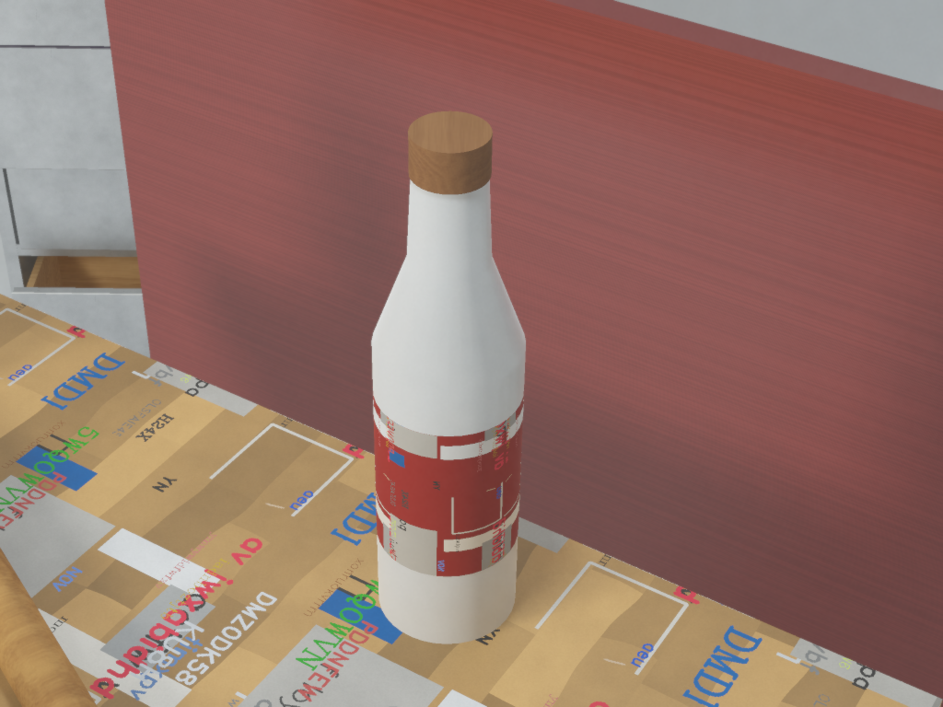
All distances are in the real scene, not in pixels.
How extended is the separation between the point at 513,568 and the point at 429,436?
0.097 metres

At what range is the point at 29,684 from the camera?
65.8cm

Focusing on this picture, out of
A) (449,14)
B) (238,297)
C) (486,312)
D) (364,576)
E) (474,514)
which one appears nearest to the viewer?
(486,312)

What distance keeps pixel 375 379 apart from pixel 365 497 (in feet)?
0.476

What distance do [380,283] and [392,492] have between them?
0.403 meters

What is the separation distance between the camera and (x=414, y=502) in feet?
2.178

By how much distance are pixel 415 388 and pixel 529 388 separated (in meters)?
0.411

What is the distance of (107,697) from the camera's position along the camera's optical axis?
683 millimetres

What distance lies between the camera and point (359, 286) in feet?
3.515

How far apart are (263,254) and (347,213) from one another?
0.296ft

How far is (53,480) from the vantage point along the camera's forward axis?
78.8 cm

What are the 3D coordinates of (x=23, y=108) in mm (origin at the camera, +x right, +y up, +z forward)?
(-457, 251, 1706)

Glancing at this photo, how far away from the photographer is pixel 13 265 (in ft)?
6.376

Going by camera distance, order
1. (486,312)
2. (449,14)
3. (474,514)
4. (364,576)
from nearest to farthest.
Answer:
(486,312) < (474,514) < (364,576) < (449,14)

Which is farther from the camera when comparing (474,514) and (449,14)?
(449,14)

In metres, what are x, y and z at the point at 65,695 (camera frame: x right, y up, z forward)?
(-0.158, -0.133, 0.651)

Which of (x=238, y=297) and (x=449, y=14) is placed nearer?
(x=449, y=14)

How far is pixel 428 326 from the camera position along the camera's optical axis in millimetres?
619

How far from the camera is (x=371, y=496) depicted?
783 mm

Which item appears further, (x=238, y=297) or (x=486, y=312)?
(x=238, y=297)

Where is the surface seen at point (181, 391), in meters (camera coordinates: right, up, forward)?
(-0.146, -0.019, 0.843)

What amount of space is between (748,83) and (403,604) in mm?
323

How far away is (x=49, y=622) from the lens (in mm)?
716
